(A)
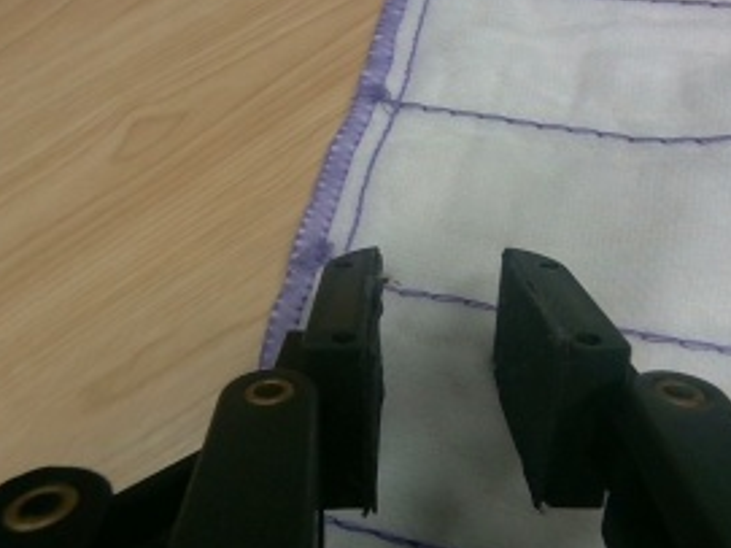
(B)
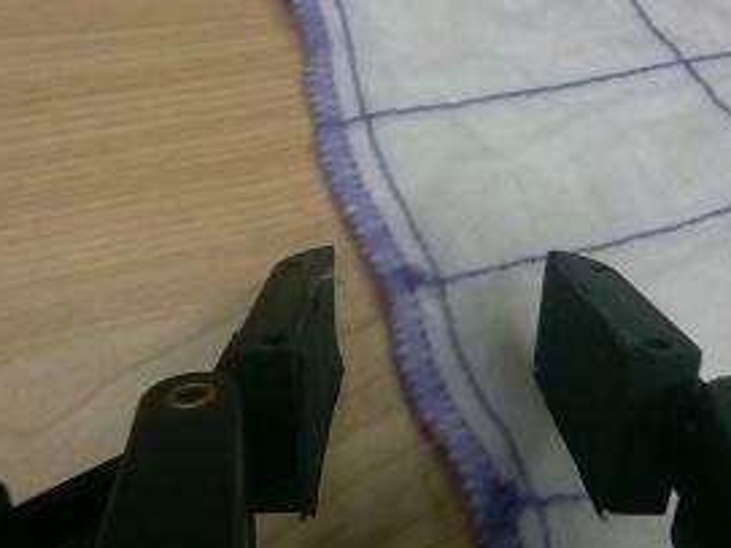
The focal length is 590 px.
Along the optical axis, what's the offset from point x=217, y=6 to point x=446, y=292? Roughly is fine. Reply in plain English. My estimate is -0.04 metres.
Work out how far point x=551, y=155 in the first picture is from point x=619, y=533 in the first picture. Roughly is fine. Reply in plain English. That's roughly 0.09 metres.
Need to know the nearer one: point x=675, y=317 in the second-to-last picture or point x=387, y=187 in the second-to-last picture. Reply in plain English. Point x=675, y=317 in the second-to-last picture is closest.
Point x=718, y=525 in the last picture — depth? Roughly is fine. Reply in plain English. Close to 0.06 metres.
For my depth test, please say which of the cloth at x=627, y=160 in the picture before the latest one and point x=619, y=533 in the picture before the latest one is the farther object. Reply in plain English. Probably the cloth at x=627, y=160 in the picture before the latest one.
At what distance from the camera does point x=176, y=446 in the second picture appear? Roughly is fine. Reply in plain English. 0.06 metres or so.
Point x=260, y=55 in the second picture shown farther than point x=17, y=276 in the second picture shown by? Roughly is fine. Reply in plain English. It's 0.03 metres deeper.
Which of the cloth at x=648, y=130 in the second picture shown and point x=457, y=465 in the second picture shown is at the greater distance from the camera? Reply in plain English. The cloth at x=648, y=130 in the second picture shown.
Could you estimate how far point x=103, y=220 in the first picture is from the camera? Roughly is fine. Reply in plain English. Maybe 0.14 metres.
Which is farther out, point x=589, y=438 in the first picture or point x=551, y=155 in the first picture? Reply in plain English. Point x=551, y=155 in the first picture, it's more distant.
